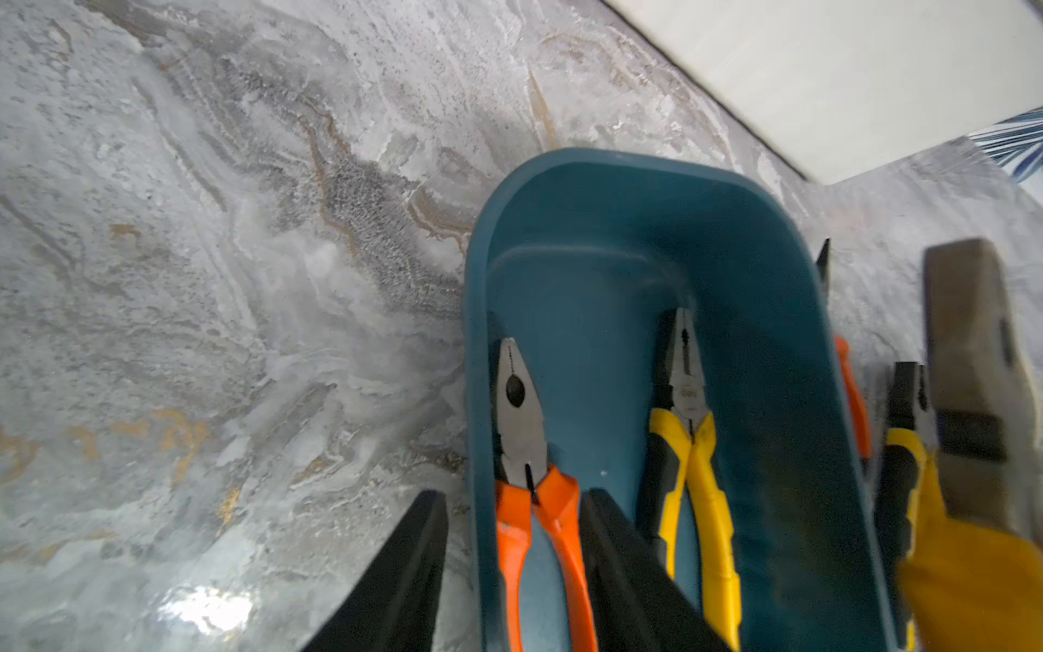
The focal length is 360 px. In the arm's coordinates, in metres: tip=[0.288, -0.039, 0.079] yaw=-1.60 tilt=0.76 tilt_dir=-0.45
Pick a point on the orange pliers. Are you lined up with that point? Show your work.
Orange pliers: at (520, 417)
Where the gripper would land if it went straight down: (457, 465)
Offset right in the picture ≈ 0.022 m
Offset up in the picture ≈ 0.019 m
Picture right, in the arm's axes = (cos(yaw), sin(yaw)) = (cos(-1.60), sin(-1.60)) = (-0.029, -1.000)
Picture up, in the arm's axes = (-sin(yaw), cos(yaw)) = (1.000, -0.029)
Move = offset right × picture right + offset up × picture up = 0.022 × (-0.029, -1.000) + 0.019 × (1.000, -0.029) = (0.018, -0.023) m
Target = tip + move = (0.288, -0.039) + (0.018, -0.023) = (0.306, -0.062) m
Length of the move = √(0.018² + (-0.023)²) = 0.029 m
Lined up (within 0.02 m)? 0.029 ≥ 0.02, so no
